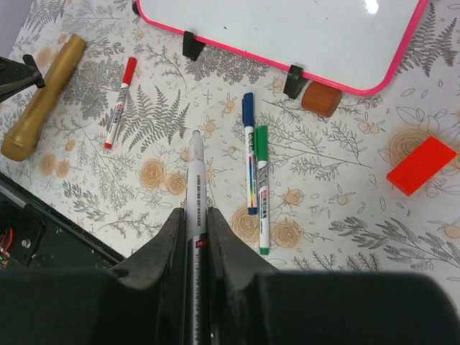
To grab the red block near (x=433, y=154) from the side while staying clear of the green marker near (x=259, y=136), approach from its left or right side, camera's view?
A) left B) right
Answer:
B
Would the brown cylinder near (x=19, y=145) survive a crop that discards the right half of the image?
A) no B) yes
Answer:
B
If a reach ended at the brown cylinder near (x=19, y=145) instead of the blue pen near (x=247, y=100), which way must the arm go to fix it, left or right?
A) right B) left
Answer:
A
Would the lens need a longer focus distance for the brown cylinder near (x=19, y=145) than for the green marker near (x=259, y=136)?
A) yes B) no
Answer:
A
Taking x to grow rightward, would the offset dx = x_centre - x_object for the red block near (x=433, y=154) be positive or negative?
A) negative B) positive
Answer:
A
